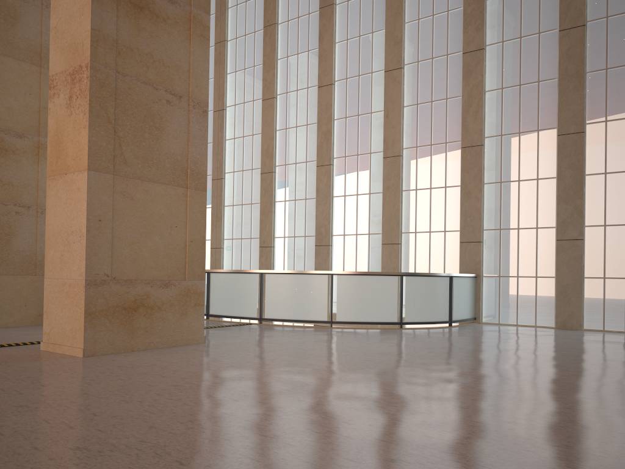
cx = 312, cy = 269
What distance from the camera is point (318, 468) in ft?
14.7

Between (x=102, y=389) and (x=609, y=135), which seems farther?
(x=609, y=135)

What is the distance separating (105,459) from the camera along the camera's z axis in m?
4.60

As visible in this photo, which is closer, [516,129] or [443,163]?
[516,129]

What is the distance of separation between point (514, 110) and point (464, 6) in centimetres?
455

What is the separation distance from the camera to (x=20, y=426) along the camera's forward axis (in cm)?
554

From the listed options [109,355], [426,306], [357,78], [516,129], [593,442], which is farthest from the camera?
[357,78]

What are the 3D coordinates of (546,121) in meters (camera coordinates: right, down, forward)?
(7.97, -5.04, 18.39)

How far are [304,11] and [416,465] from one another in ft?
79.1

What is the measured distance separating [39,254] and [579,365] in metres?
14.6

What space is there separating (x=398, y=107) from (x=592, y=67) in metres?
6.93

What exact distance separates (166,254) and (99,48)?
4231 millimetres

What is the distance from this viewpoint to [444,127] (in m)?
20.5

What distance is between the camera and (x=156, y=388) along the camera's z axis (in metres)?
7.48

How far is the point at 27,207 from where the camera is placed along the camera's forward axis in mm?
15791

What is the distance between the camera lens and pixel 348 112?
75.7 ft

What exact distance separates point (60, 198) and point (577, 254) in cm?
1531

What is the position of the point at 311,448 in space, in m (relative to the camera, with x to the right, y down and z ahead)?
(-0.01, 1.65, 4.99)

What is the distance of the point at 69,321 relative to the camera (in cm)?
1043

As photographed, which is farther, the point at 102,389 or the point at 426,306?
the point at 426,306

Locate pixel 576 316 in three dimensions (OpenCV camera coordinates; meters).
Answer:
(8.60, 1.52, 17.59)

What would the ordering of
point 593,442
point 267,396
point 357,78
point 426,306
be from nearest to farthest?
point 593,442
point 267,396
point 426,306
point 357,78

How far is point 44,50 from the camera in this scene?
1616cm
